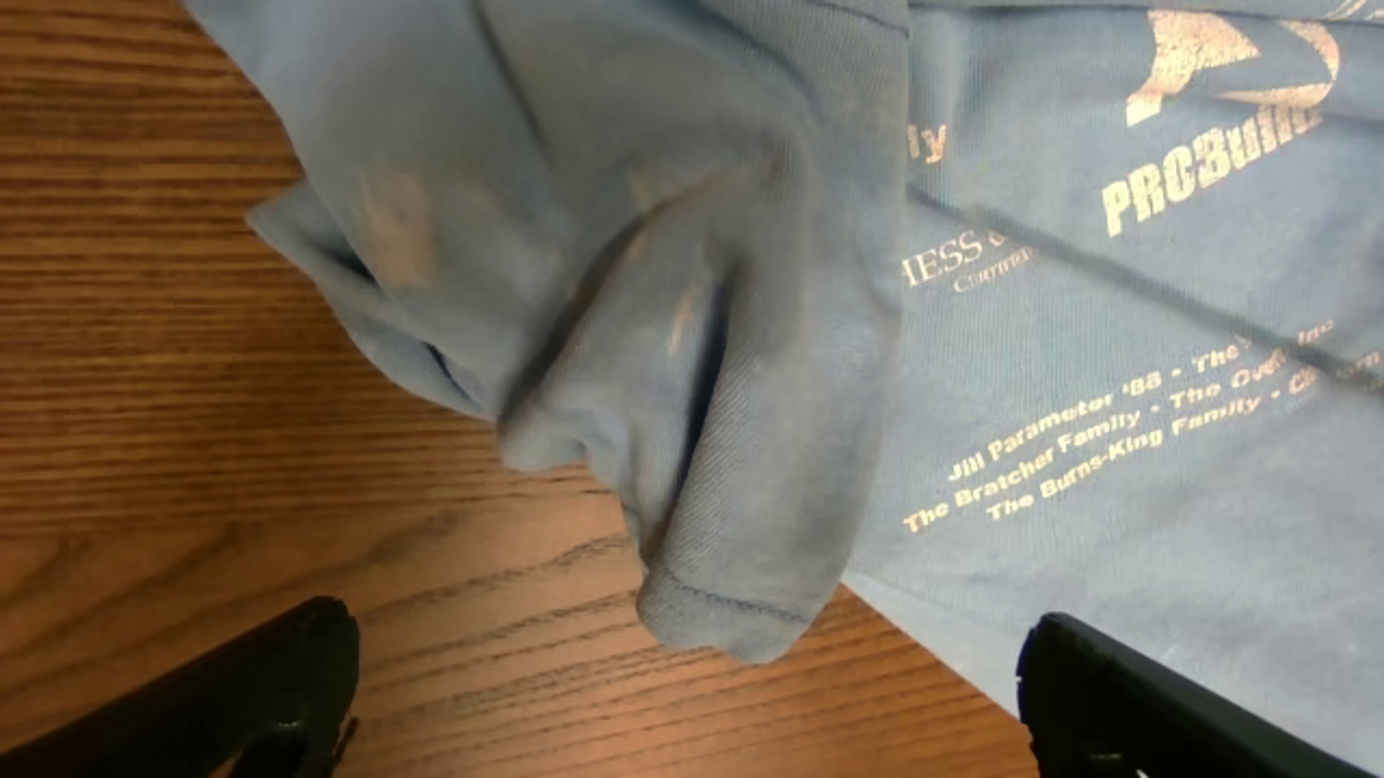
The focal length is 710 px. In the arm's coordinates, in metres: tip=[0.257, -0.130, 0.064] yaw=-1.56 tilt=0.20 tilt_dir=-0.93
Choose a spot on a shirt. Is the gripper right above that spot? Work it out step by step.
Shirt: at (714, 433)
Where the gripper would land: (657, 508)
Gap right in the picture: about 0.009 m
Gap up in the picture: about 0.016 m
Picture right, in the arm's axes = (cos(yaw), sin(yaw)) = (cos(-1.56), sin(-1.56)) = (0.011, -1.000)
Picture up, in the arm's axes = (-sin(yaw), cos(yaw)) = (1.000, 0.011)
Move = gap right * picture right + gap up * picture up = 0.009 * (0.011, -1.000) + 0.016 * (1.000, 0.011) = (0.016, -0.009) m
New position = tip + move = (0.257, -0.130) + (0.016, -0.009) = (0.273, -0.139) m
Distance to move = sqrt(0.016^2 + (-0.009)^2) = 0.018 m
Lined up (within 0.02 m)? 0.018 < 0.02, so yes
